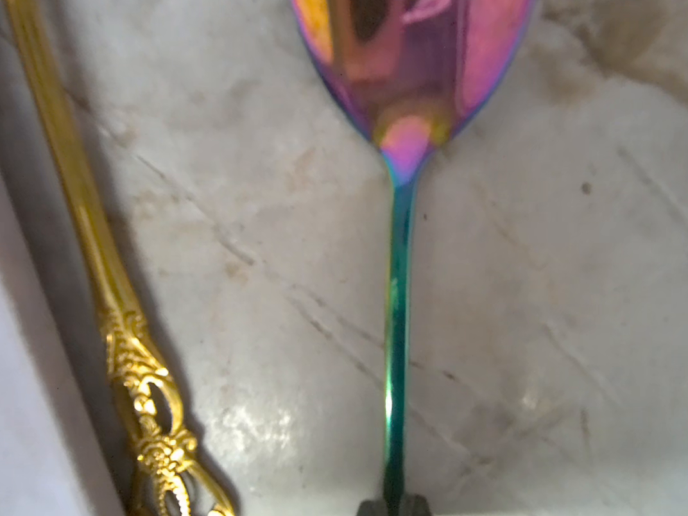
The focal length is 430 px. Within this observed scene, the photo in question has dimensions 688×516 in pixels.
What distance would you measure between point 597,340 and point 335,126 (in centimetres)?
6.5

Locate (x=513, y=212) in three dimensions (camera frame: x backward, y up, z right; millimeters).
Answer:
(-79, 8, 32)

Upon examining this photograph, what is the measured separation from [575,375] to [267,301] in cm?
6.5

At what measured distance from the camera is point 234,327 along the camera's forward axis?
0.303 feet

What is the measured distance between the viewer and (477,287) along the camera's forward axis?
0.083 metres

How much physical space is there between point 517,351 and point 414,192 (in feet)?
0.123

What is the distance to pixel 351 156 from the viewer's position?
81 millimetres

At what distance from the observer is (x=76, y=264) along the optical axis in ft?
0.306

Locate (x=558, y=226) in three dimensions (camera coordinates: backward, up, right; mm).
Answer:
(-78, 6, 41)

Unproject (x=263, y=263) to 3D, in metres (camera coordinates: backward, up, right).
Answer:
(-0.088, -0.001, -0.015)

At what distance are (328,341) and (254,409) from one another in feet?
0.075

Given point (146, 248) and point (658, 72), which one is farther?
point (146, 248)

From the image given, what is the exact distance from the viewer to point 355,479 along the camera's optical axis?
0.097m

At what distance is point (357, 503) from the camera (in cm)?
9.8

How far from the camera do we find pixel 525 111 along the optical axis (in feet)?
0.246

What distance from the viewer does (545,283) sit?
8.1 centimetres

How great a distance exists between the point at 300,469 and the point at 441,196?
65mm

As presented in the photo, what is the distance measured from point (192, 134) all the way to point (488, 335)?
6.8cm

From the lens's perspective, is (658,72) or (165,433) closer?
(658,72)

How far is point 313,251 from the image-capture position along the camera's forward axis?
8.6 centimetres
